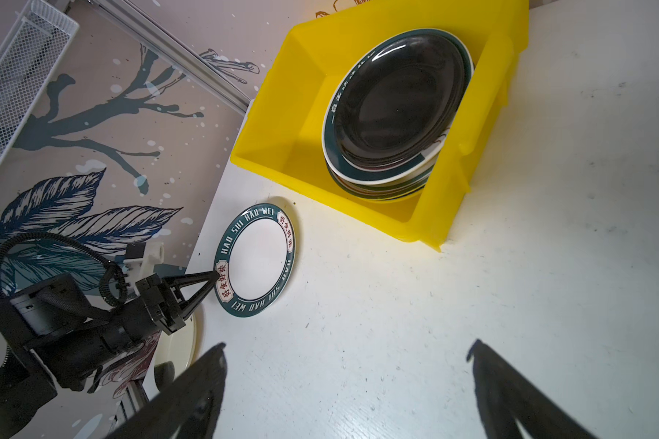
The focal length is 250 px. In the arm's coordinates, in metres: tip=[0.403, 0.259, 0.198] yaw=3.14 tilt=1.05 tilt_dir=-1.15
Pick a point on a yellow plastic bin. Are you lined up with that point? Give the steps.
Yellow plastic bin: pixel (279, 143)
Where the gripper would land if lowered straight down: (463, 346)
Error right in the picture ≈ -0.250 m
Error up in the picture ≈ 0.317 m
Picture right, in the arm's axes = (cos(yaw), sin(yaw)) = (cos(3.14), sin(3.14)) = (-1.000, 0.002)
Picture up, in the arm's axes = (-sin(yaw), cos(yaw)) = (-0.002, -1.000)
Move = error right · picture right + error up · picture up = -0.250 · (-1.000, 0.002) + 0.317 · (-0.002, -1.000) = (0.249, -0.318) m
New position = tip + move = (0.403, 0.259) + (0.249, -0.318) = (0.652, -0.059) m
Length of the move = √(0.249² + (-0.318)²) = 0.404 m
Lined up (within 0.02 m)? 0.404 ≥ 0.02, so no
